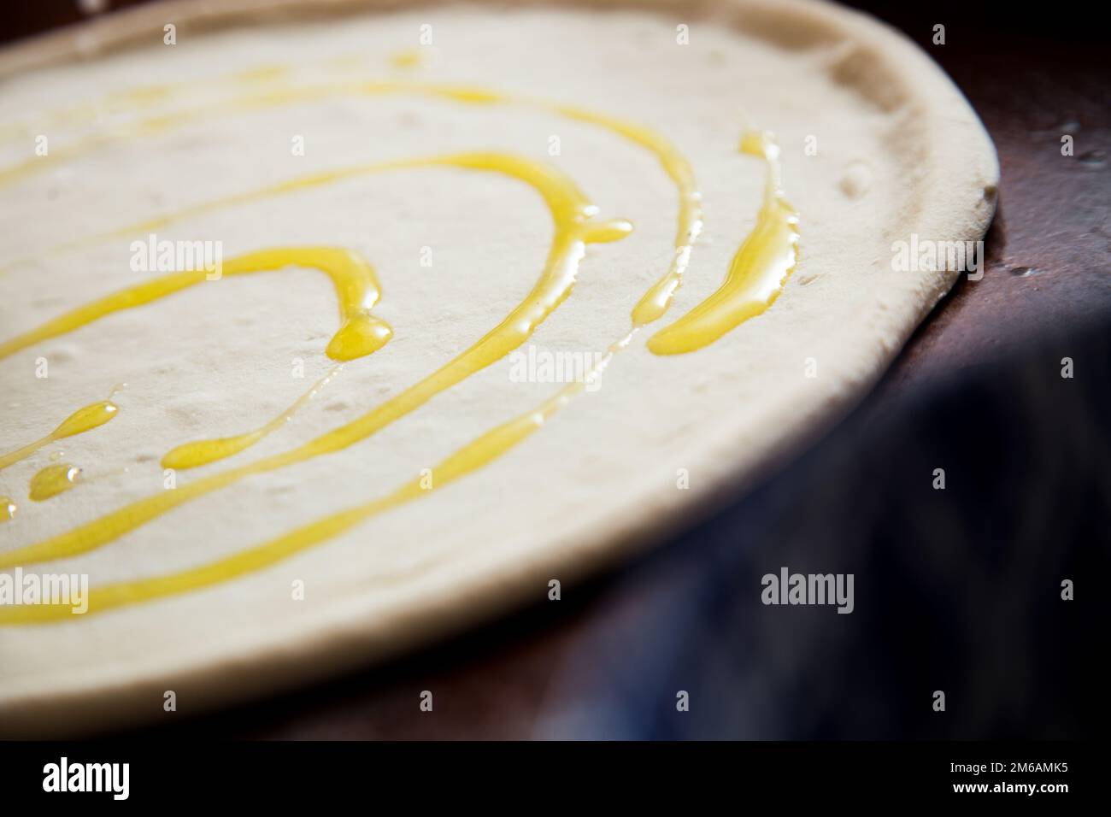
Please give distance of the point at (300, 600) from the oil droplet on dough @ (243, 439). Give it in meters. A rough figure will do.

0.05 meters

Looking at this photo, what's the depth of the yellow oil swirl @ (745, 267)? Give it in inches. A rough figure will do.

13 inches

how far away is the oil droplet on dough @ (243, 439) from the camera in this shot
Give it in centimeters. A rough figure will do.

30 centimeters

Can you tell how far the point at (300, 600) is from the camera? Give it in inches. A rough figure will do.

10 inches

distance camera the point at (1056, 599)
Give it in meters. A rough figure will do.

0.34 meters

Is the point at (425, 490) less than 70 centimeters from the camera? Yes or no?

yes

